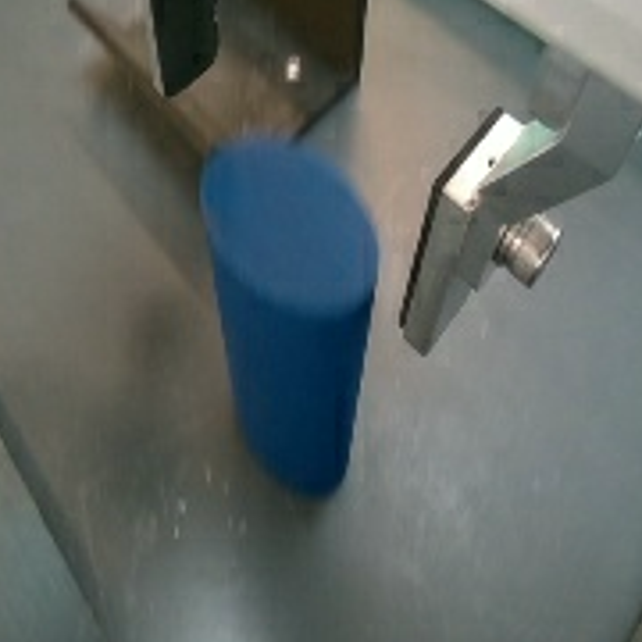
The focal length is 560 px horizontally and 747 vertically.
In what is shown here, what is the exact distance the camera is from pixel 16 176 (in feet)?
0.91

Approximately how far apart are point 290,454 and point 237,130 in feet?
0.48

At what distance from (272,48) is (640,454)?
0.759 ft

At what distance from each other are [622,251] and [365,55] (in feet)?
0.50

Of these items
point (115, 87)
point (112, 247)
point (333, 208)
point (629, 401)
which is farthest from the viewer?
point (115, 87)

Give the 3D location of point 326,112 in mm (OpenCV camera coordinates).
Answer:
(3, -85, 299)

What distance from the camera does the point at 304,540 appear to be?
0.21 m

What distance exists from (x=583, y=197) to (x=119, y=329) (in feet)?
0.74

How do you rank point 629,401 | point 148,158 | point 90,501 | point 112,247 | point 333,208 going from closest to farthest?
point 333,208, point 90,501, point 629,401, point 112,247, point 148,158

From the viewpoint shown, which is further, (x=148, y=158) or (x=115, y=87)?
(x=115, y=87)

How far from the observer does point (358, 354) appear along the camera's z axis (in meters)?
0.15

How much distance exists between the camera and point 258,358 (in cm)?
15.6

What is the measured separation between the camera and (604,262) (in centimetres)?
26.6

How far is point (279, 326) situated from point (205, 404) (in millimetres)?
103

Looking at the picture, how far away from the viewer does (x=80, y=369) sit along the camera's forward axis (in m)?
0.23

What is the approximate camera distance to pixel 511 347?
24.7 centimetres

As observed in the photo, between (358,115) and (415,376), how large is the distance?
119mm

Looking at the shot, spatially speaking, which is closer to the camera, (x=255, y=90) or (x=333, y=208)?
(x=333, y=208)

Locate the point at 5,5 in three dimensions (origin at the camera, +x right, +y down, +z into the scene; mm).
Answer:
(-204, -154, 334)

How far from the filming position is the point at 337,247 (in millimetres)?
139

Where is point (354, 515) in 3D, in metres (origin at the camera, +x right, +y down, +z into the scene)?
(0.012, 0.055, 0.216)

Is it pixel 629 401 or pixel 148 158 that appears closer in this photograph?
pixel 629 401

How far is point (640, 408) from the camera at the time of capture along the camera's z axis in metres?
0.24
